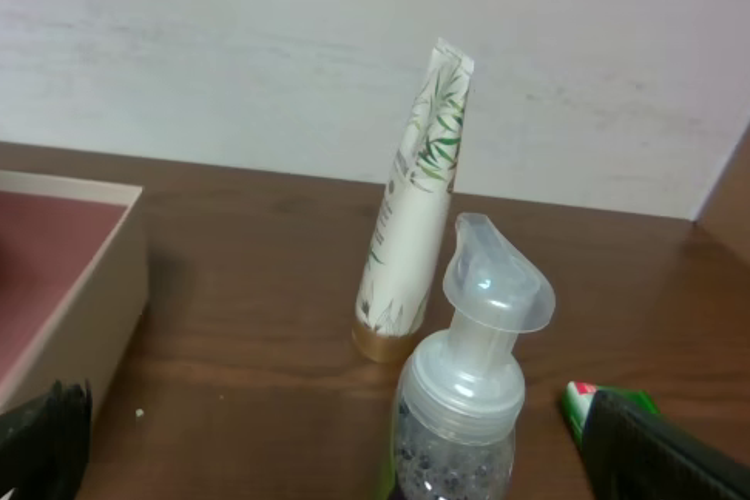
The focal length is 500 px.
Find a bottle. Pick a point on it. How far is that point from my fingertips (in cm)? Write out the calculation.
Where the fingertips would meet: at (333, 428), depth ≈ 9.5 cm
Bottle: at (460, 386), depth ≈ 16.6 cm
Forward = object depth − fingertip depth = 16.6 − 9.5 = 7.1 cm
Right of the fingertips ≈ 4.2 cm
Down from the fingertips ≈ 1.2 cm
Total distance = √(forward² + right² + down²) = √(7.1² + 4.2² + 1.2²) = 8.3 cm
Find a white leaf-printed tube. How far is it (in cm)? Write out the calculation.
Position in the image: (392, 298)
Edge pixels: (377, 360), (452, 46)
Size in the image = √((452 − 377)² + (360 − 46)²) = 323 px
Real size ≈ 20.7 cm
Distance from the camera = focal length × real size / size in the image = 500 × 20.7 / 323 = 32.0 cm
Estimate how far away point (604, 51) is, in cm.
55.7
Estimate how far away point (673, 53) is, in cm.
56.2
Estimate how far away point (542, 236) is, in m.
0.565
